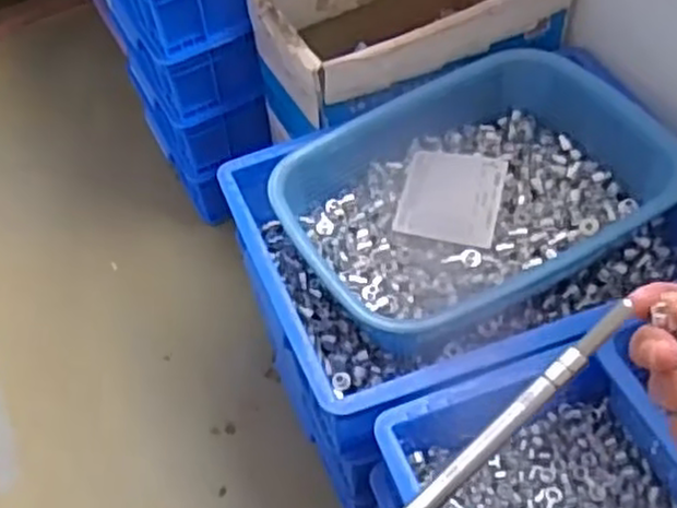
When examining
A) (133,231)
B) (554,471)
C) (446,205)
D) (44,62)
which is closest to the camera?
(554,471)

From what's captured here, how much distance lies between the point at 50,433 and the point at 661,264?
716 mm

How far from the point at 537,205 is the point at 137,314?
1.840 ft

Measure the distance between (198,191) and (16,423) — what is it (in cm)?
40.1

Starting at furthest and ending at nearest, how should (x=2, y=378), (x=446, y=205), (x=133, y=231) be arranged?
(x=133, y=231), (x=2, y=378), (x=446, y=205)

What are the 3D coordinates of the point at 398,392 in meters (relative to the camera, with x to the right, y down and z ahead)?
(0.045, 0.112, 0.645)

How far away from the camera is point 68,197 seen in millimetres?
1206

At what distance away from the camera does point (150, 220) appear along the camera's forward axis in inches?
46.11

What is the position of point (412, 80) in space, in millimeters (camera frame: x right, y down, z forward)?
(71, -178, 824)

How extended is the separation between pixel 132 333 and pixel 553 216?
56.9 centimetres

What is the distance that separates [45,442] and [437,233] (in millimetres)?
559

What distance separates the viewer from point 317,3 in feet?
3.103

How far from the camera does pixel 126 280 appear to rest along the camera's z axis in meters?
1.100

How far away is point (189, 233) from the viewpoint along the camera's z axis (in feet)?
3.772

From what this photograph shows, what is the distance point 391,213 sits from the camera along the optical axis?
79.8 centimetres

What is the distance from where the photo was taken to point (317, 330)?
2.505 ft

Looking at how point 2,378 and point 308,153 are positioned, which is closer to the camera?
point 308,153

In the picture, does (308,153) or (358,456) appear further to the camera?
(308,153)

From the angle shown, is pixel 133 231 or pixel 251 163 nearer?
pixel 251 163

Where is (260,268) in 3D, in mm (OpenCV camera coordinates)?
(-75, 13, 725)

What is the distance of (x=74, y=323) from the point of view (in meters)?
1.051

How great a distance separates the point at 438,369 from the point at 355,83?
12.04 inches

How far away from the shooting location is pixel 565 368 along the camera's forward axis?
14.83 inches
